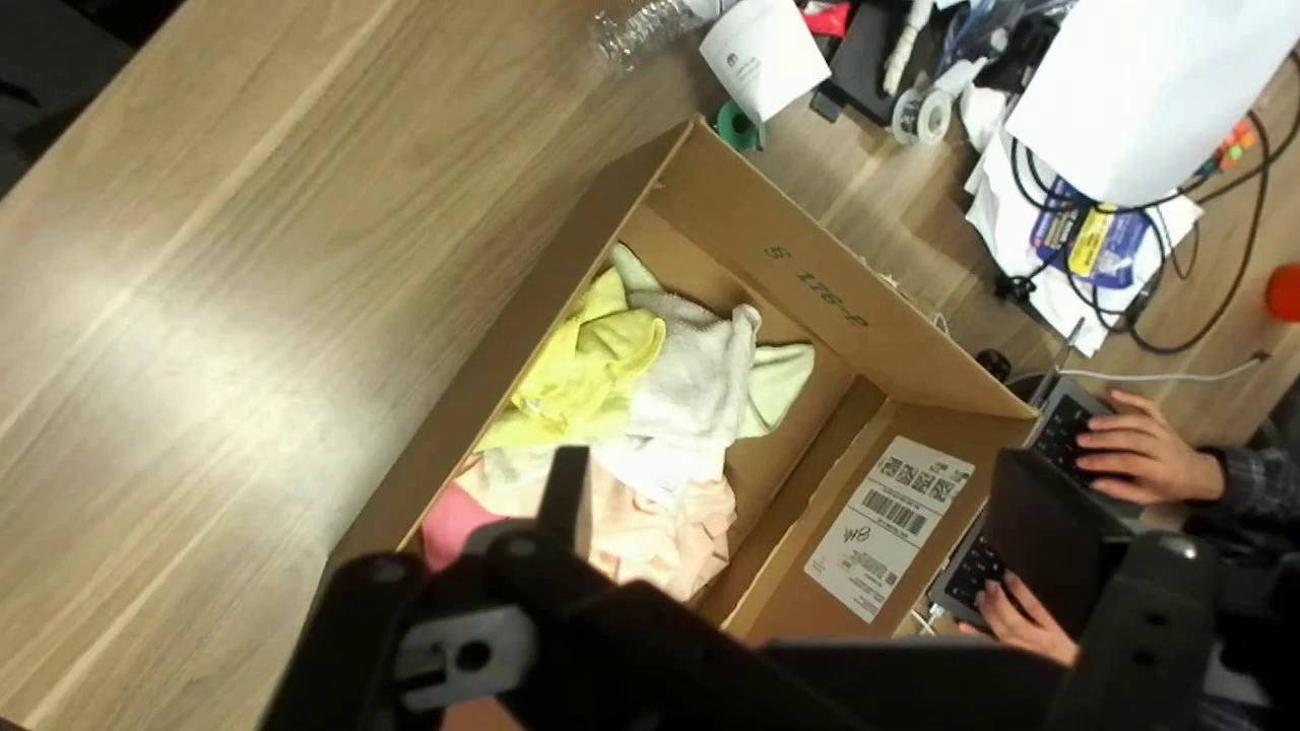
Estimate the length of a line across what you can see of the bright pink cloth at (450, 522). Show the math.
Real size ≈ 6.8 cm
Endpoints: (423, 546), (476, 501)
Apparent size = √((476 - 423)² + (546 - 501)²) = 70 px
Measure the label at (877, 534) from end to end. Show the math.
Real size ≈ 15.1 cm
Endpoints: (836, 596), (935, 450)
Apparent size = √((935 - 836)² + (596 - 450)²) = 176 px
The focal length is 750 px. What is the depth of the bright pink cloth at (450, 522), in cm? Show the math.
Depth = focal length × real size / apparent size = 750 × 6.8 / 70 = 72.9 cm
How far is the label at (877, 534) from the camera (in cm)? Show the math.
Depth = focal length × real size / apparent size = 750 × 15.1 / 176 = 64.3 cm
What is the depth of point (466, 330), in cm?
71.0
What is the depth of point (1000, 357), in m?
0.854
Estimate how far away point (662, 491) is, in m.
0.689
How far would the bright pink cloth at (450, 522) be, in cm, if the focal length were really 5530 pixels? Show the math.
Depth = focal length × real size / apparent size = 5530 × 6.8 / 70 = 537.2 cm
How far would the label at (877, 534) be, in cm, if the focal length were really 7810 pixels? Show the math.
Depth = focal length × real size / apparent size = 7810 × 15.1 / 176 = 670.1 cm
